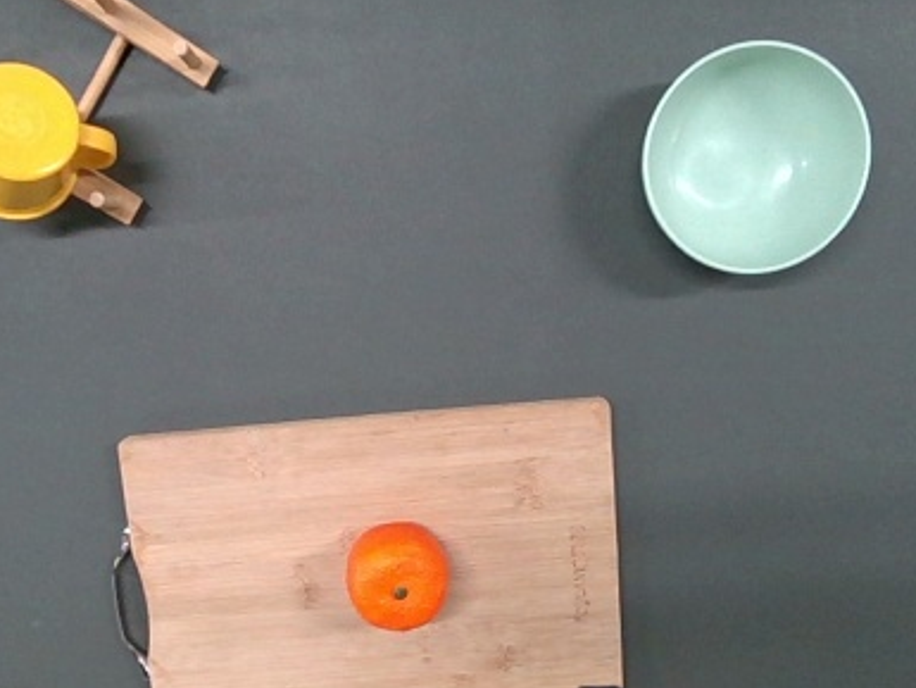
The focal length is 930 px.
<question>If the ratio of the length of the orange at (396,567) to the length of the wooden cutting board at (248,515) were reported as less than 1, would that be an error?</question>
<answer>no</answer>
<question>If a slot were just wide enough for the orange at (396,567) to pass through, could the wooden cutting board at (248,515) pass through it too?</question>
<answer>no</answer>
